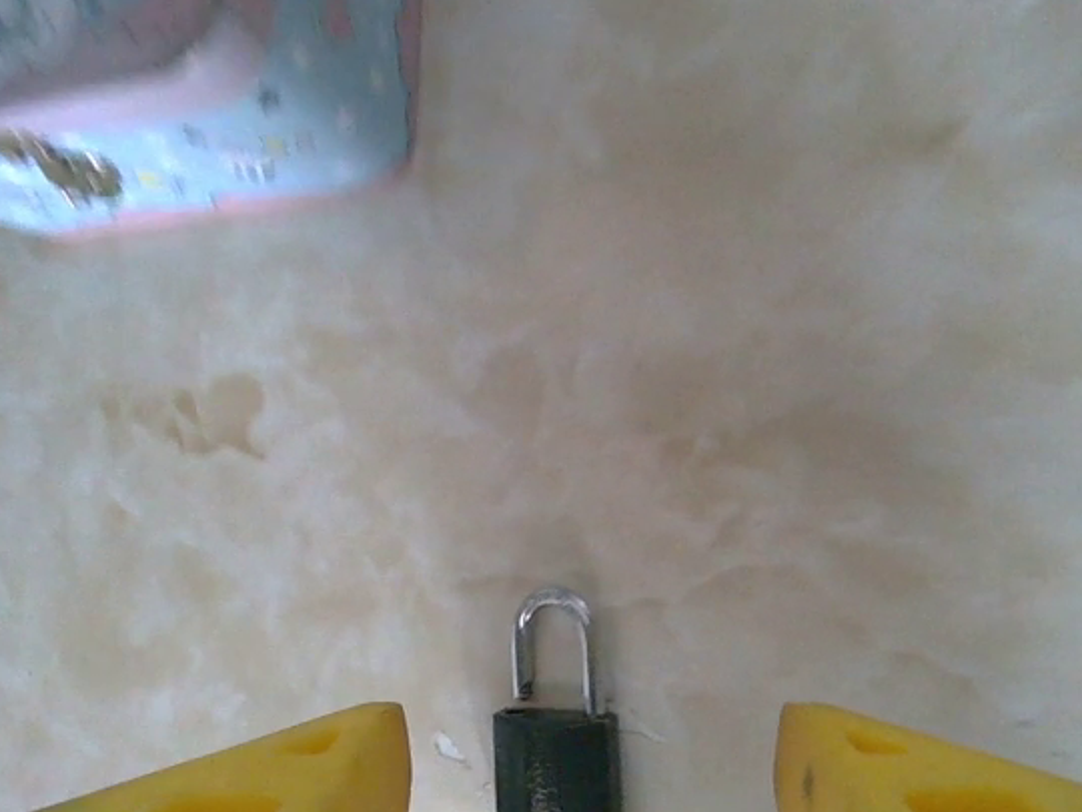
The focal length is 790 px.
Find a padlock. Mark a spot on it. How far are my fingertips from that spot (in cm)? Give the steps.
Where the fingertips would meet: at (592, 743), depth ~ 9.3 cm
Padlock: at (558, 762), depth ~ 18.8 cm
Forward = object depth - fingertip depth = 18.8 - 9.3 = 9.5 cm
Right of the fingertips ~ -0.8 cm
Down from the fingertips ~ 4.0 cm
Distance = sqrt(forward**2 + right**2 + down**2) = sqrt(9.5**2 + (-0.8)**2 + 4.0**2) = 10.3 cm
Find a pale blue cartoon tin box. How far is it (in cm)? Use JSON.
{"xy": [131, 91], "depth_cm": 17.1}
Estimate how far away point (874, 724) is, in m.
0.08
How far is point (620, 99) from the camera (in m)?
0.21
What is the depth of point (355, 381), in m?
0.23
